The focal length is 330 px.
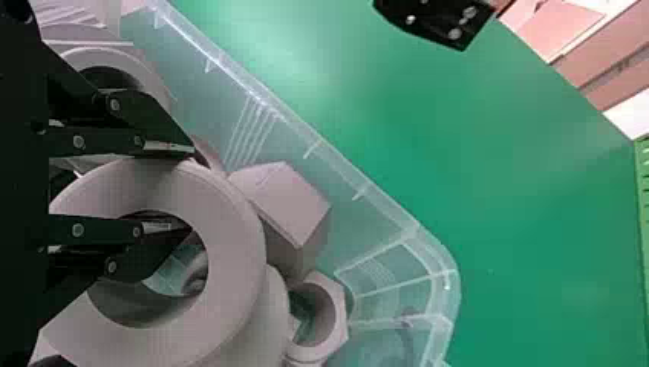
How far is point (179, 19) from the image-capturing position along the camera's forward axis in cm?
23.4

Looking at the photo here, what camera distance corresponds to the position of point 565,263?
0.527 metres

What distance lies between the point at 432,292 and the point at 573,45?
5.108ft

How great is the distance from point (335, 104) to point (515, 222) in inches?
13.35

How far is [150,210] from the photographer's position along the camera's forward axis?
146 millimetres

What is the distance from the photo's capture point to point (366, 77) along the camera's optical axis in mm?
541

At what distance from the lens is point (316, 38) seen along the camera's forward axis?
21.00 inches

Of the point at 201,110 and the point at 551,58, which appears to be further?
the point at 551,58

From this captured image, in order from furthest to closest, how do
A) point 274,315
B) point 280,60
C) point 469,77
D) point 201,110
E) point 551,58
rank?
point 551,58 > point 469,77 > point 280,60 > point 201,110 > point 274,315

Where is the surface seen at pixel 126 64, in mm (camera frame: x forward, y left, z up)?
(196, 119, 73)

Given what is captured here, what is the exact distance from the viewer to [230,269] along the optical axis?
14.4cm

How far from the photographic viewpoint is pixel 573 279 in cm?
51.8

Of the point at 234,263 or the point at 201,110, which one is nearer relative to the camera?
the point at 234,263

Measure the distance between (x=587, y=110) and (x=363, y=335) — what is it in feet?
2.933

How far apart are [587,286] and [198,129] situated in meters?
0.615

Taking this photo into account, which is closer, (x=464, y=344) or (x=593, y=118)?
(x=464, y=344)

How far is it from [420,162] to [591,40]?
50.41 inches

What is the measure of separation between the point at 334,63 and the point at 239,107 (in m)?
0.318

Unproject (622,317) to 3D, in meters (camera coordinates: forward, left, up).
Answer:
(0.523, -0.474, -0.210)

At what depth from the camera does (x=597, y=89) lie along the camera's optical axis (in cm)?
130.5

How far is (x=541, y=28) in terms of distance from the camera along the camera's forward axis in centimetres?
138.8

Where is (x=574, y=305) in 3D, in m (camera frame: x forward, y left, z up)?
(0.492, -0.375, -0.179)

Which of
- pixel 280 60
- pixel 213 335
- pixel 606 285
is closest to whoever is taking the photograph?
pixel 213 335
